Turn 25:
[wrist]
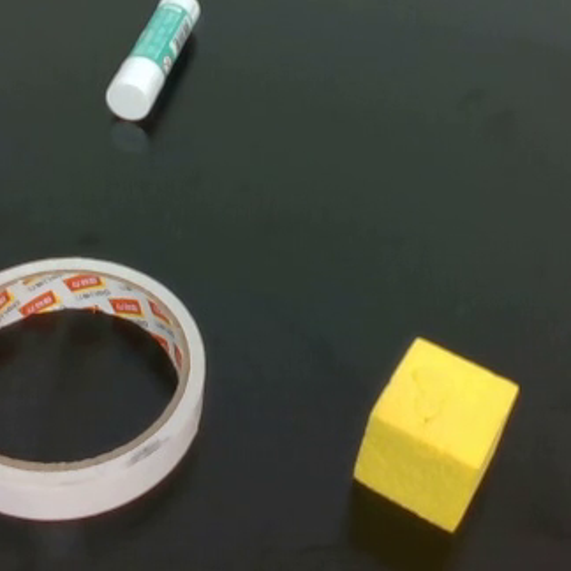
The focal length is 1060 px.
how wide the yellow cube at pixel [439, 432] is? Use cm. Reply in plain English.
It measures about 3.5 centimetres.
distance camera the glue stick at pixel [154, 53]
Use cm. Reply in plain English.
I'd estimate 47.9 centimetres.
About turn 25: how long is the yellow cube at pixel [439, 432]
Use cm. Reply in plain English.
5.0 centimetres end to end.
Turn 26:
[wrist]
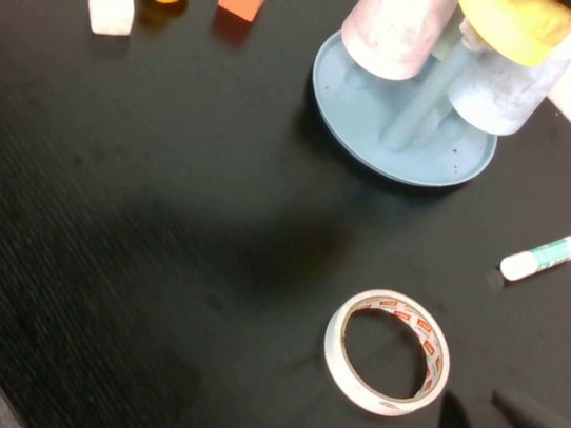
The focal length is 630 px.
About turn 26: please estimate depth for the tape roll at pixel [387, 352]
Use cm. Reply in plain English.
It's roughly 47.9 centimetres from the lens.
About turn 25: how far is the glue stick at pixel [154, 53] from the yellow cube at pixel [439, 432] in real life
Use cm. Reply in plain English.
Roughly 23.1 centimetres in a straight line.
